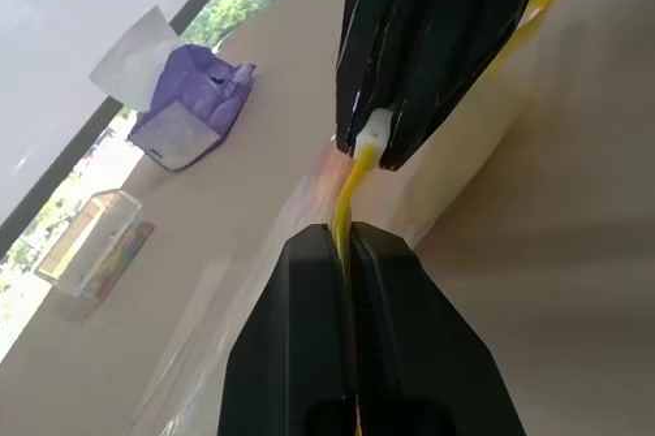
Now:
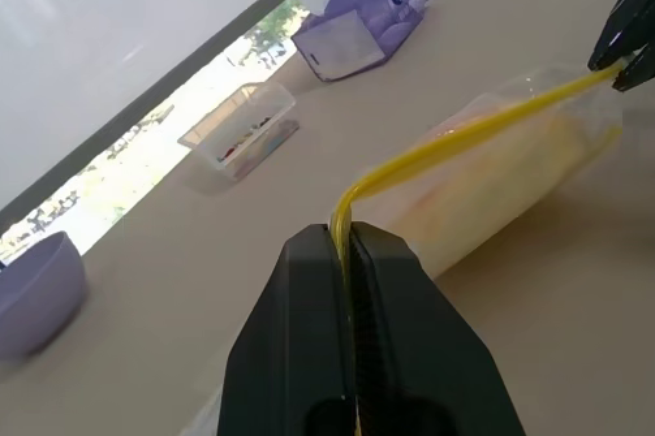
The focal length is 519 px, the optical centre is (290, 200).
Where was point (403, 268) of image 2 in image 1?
on the gripper
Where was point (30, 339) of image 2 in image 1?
out of view
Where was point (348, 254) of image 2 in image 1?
on the gripper
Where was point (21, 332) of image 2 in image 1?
out of view
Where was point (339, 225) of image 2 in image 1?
on the gripper
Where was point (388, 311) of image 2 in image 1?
on the gripper
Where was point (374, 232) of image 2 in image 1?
on the gripper
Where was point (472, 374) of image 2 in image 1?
on the gripper
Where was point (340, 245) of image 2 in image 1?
on the gripper
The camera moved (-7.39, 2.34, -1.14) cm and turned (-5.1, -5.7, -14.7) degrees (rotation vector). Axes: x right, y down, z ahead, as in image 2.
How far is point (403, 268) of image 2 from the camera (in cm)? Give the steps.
In image 1: it moves with the camera, so can't triangulate
Estimated depth ≈ 7.5 cm
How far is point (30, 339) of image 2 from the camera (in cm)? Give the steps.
In image 1: out of view, so can't triangulate
Estimated depth ≈ 42.0 cm
